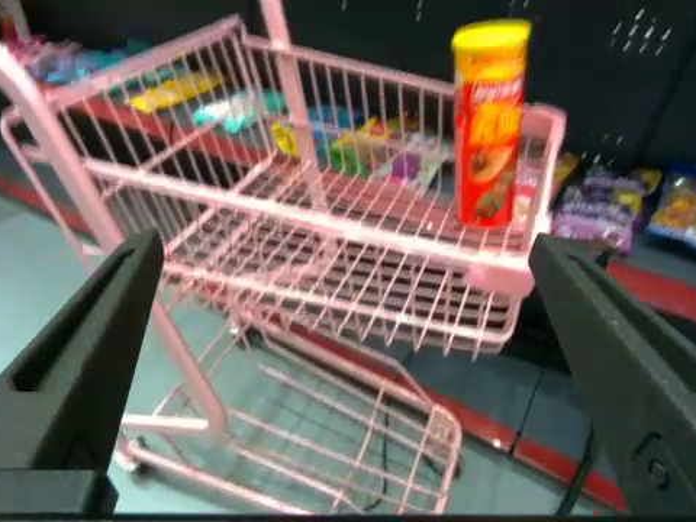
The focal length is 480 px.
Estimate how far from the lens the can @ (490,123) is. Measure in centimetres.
48.3 cm.
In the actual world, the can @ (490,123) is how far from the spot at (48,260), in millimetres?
1527 mm.
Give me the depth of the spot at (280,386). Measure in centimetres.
107.7 cm.
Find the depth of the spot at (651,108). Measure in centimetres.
82.7 cm.
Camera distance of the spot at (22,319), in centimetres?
131.4 cm.
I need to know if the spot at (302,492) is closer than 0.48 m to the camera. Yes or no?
No.
